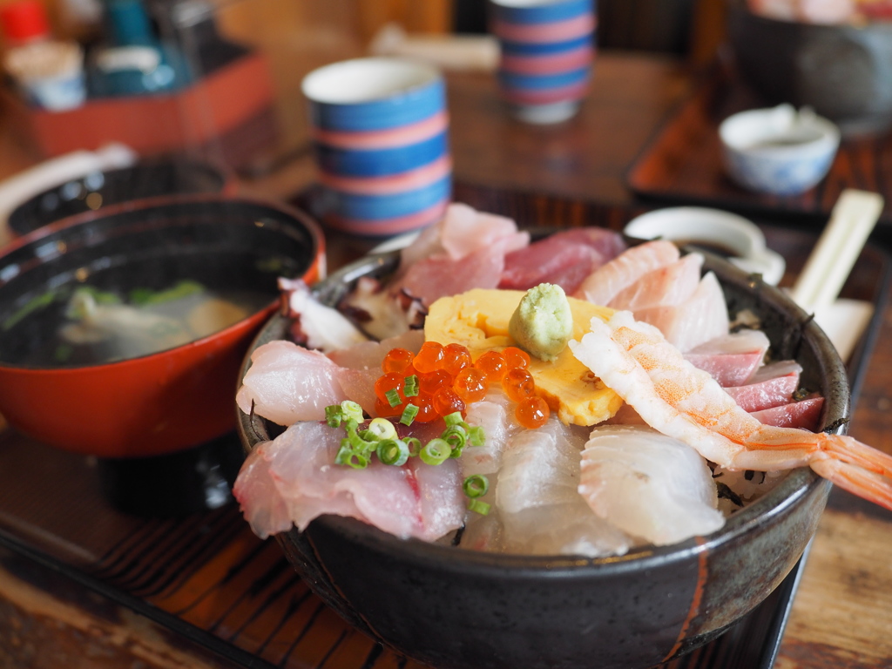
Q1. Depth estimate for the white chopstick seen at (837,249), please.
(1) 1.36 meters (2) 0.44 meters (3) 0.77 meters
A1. (2) 0.44 meters

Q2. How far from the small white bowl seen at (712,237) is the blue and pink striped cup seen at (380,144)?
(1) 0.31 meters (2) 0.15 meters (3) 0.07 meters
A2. (2) 0.15 meters

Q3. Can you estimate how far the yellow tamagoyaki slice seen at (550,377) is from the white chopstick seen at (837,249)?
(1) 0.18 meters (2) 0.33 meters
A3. (1) 0.18 meters

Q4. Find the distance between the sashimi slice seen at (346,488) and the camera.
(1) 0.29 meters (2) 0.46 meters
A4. (1) 0.29 meters

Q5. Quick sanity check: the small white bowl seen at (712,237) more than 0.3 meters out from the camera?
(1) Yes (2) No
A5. (1) Yes

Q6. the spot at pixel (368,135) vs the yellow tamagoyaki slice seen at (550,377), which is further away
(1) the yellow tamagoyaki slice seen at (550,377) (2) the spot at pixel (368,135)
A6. (2) the spot at pixel (368,135)

